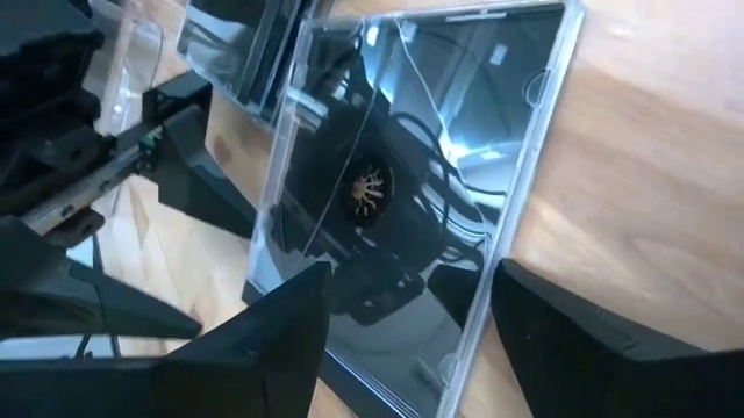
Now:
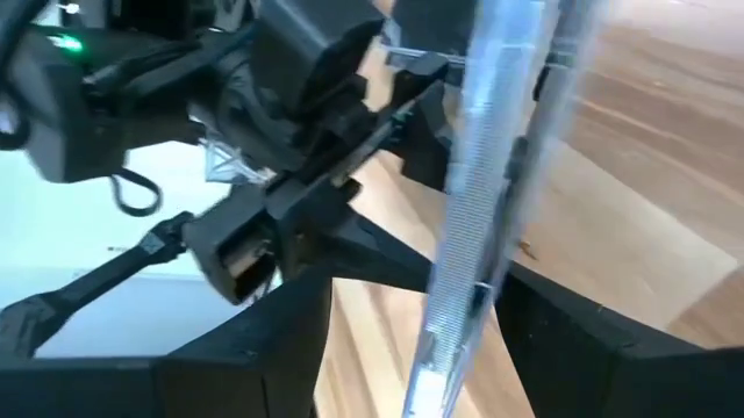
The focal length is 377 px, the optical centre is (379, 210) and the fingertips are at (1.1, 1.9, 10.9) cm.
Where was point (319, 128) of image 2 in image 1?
[14, 153]
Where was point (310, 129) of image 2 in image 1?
[5, 154]
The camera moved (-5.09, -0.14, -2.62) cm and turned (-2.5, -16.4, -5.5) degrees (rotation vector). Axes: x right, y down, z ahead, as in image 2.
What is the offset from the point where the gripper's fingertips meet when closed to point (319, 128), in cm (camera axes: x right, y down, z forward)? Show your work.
Match in image 1: (14, 153)
Lens distortion: small
With the camera's turn undone = (14, 153) rotated by (2.5, 16.4, 5.5) degrees = (185, 124)
Disparity in x = 185 - 319 = -134 px
Pixels from centre = 185 - 379 = -194 px
Depth = (focal length * move right - pixels from centre * move ahead) / disparity = (377 * (-5.09) - (-194) * (-2.62)) / (-134) = (-1918.93 - 508.28) / (-134) = -2427.21 / (-134) = 18.1 cm
Right of the camera = (x - centre x) * depth / focal length = (319 - 379) * 18.1 / 377 = -2.9 cm
Down from the camera = (y - centre y) * depth / focal length = (128 - 210) * 18.1 / 377 = -3.9 cm
From the fingertips = (right, down, depth) - fingertips = (-2.9, -3.9, 18.1) - (1.1, 1.9, 10.9) = (-4.0, -5.8, 7.2) cm
Would closing now pinch that exact spot? no
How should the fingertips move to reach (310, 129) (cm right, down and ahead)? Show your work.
Match in image 1: (5, 154)
Lens distortion: small
With the camera's turn undone = (5, 154) rotated by (2.5, 16.4, 5.5) degrees = (179, 125)
Disparity in x = 179 - 310 = -131 px
Pixels from centre = 179 - 379 = -200 px
Depth = (focal length * move right - pixels from centre * move ahead) / disparity = (377 * (-5.09) - (-200) * (-2.62)) / (-131) = (-1918.93 - 524) / (-131) = -2442.93 / (-131) = 18.6 cm
Right of the camera = (x - centre x) * depth / focal length = (310 - 379) * 18.6 / 377 = -3.4 cm
Down from the camera = (y - centre y) * depth / focal length = (129 - 210) * 18.6 / 377 = -4.0 cm
From the fingertips = (right, down, depth) - fingertips = (-3.4, -4.0, 18.6) - (1.1, 1.9, 10.9) = (-4.5, -5.9, 7.7) cm
Would closing now pinch that exact spot? no
